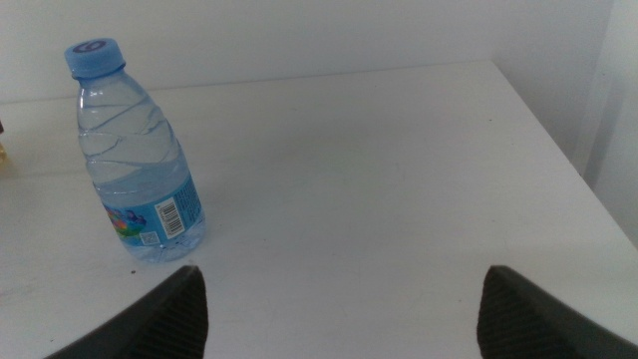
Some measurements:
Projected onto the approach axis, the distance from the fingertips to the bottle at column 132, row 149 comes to 186 millimeters.
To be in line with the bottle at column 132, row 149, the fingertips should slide 131 millimeters to the left.
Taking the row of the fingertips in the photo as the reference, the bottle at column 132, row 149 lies above it.
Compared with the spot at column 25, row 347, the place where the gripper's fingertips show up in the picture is higher.
